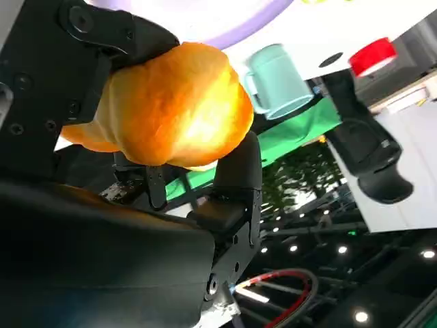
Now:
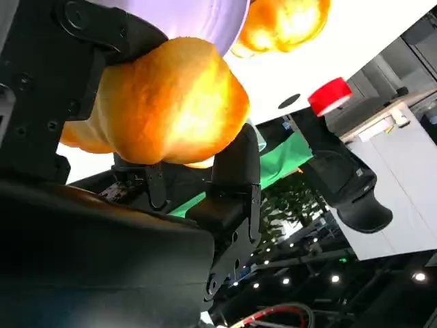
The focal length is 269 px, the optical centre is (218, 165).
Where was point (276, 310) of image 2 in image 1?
[282, 274]
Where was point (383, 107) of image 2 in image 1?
[419, 77]
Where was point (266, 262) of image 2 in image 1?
[275, 230]
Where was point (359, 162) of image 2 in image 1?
[386, 133]
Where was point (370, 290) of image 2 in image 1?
[376, 263]
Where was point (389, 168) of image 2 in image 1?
[415, 143]
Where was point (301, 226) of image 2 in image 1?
[314, 197]
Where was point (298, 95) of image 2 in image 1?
[341, 54]
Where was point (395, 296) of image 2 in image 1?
[400, 270]
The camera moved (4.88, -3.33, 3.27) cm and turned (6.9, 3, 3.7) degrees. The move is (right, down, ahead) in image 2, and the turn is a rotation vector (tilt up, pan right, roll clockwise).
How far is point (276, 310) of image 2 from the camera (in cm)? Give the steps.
In image 1: (282, 274)
Lens distortion: small
Without the rotation = (282, 274) rotated by (-6.9, -3, -3.7) degrees = (279, 308)
Parallax in x = 279 - 276 = 3 px, too small to triangulate
Depth ≈ 479.4 cm
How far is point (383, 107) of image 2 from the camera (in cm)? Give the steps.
In image 1: (419, 77)
Lens distortion: small
Without the rotation = (419, 77) rotated by (-6.9, -3, -3.7) degrees = (387, 103)
Parallax in x = 387 - 383 = 4 px, too small to triangulate
Depth ≈ 164.1 cm
